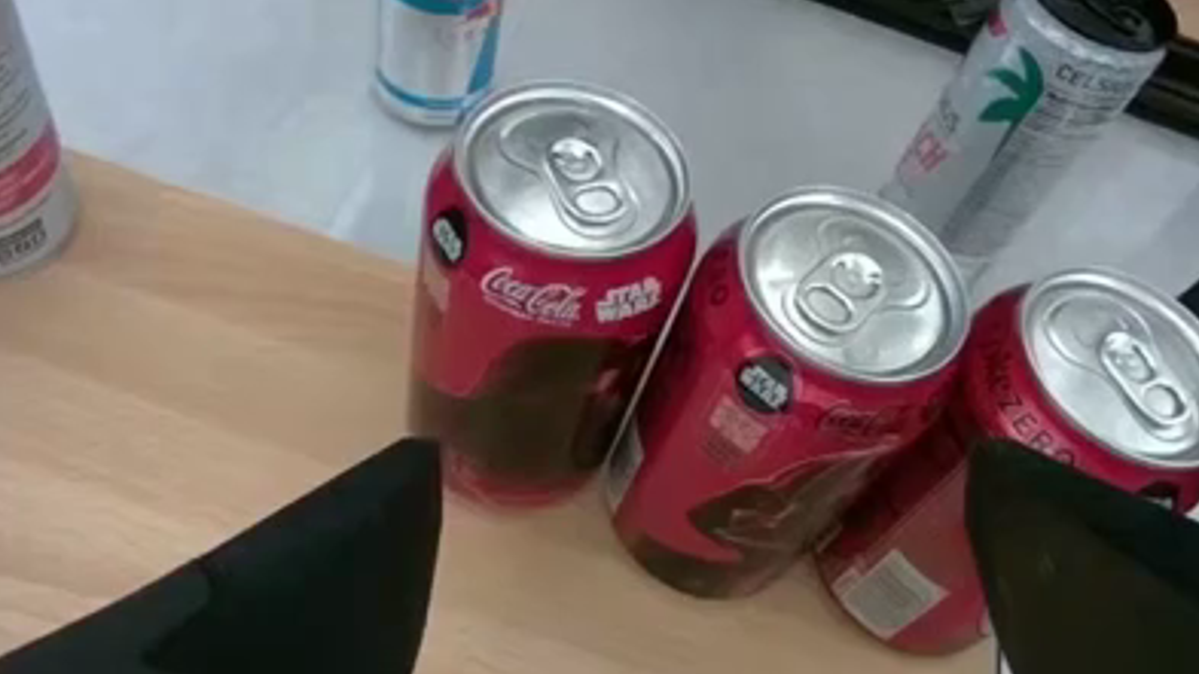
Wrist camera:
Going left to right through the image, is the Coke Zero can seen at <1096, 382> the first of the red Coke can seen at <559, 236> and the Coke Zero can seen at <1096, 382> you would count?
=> no
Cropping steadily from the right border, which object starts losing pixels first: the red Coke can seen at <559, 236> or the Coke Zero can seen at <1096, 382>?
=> the Coke Zero can
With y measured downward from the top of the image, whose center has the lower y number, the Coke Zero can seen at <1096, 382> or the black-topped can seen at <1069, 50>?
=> the black-topped can
